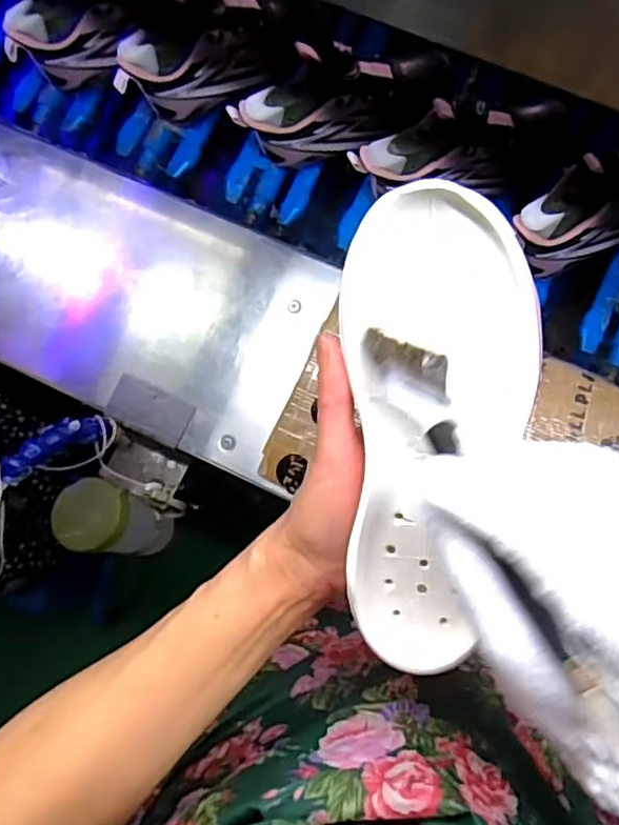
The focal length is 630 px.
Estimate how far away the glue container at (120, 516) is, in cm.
67.7
